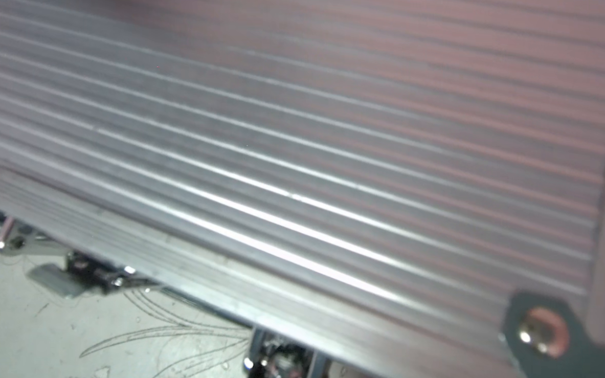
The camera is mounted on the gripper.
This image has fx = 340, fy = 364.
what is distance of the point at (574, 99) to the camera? 0.058 metres
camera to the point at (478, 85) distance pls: 0.063 metres
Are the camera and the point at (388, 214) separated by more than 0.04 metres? yes
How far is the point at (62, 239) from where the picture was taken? 0.078 metres
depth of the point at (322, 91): 0.071 metres
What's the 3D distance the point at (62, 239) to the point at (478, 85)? 0.090 metres
